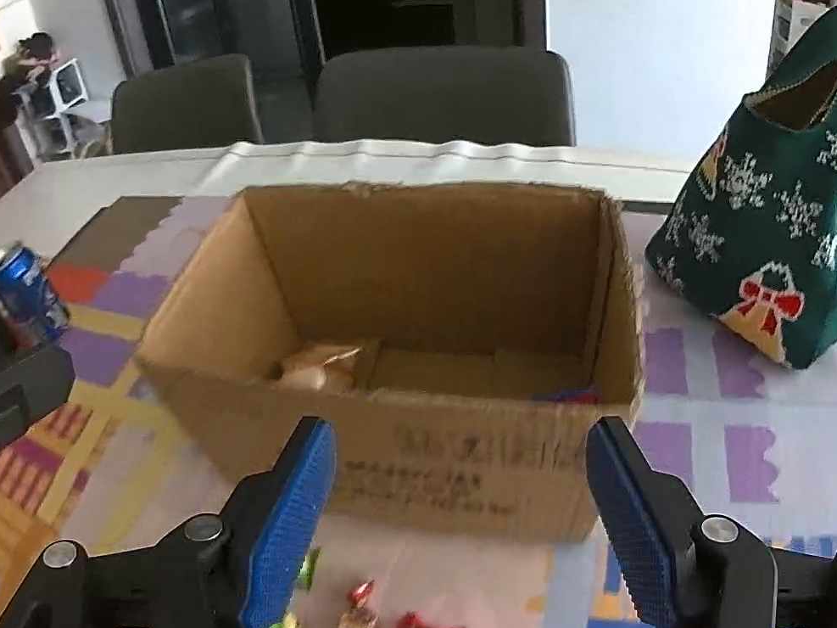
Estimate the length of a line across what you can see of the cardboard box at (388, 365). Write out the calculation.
Real size ≈ 19.2 cm
Opposite edges: (376, 518), (404, 187)
Size in the image = √((404 - 376)² + (518 - 187)²) = 332 px
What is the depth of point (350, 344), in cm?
39.5
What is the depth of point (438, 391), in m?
0.364
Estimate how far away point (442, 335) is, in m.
0.376
